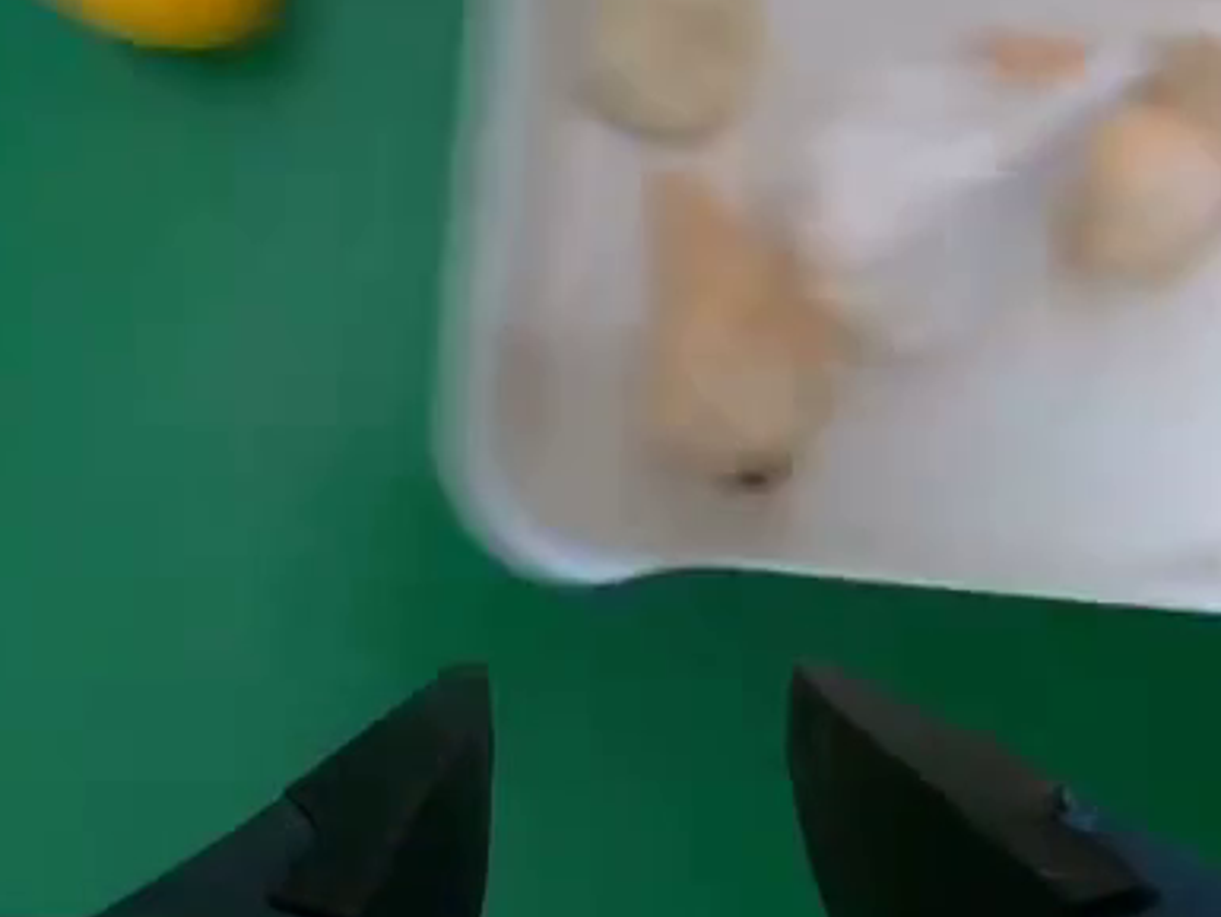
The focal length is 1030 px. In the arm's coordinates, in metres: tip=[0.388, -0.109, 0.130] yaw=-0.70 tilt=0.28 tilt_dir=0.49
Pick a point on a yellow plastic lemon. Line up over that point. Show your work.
Yellow plastic lemon: pixel (153, 14)
Going straight down, the gripper lands at: (533, 581)
Gap right in the image ≈ -0.074 m
Gap up in the image ≈ 0.111 m
Image right, in the arm's axes = (cos(yaw), sin(yaw)) = (cos(-0.70), sin(-0.70)) = (0.765, -0.644)
Image up, in the arm's axes = (-sin(yaw), cos(yaw)) = (0.644, 0.765)
Move = gap right * image right + gap up * image up = -0.074 * (0.765, -0.644) + 0.111 * (0.644, 0.765) = (0.015, 0.133) m
Goal = tip + move = (0.388, -0.109) + (0.015, 0.133) = (0.403, 0.024) m
Length of the move = sqrt(0.015^2 + 0.133^2) = 0.134 m
Lined up to begin with (within 0.02 m)? 0.134 >= 0.02, so no
